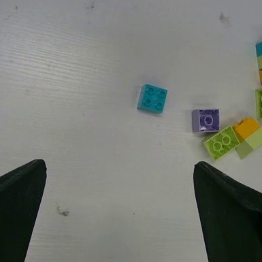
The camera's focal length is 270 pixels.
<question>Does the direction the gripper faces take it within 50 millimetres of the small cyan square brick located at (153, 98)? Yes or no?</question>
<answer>No.</answer>
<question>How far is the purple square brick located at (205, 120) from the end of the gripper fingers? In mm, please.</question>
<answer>It measures 250 millimetres.</answer>
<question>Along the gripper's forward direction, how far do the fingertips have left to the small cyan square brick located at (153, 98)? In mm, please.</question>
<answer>177 millimetres forward.</answer>
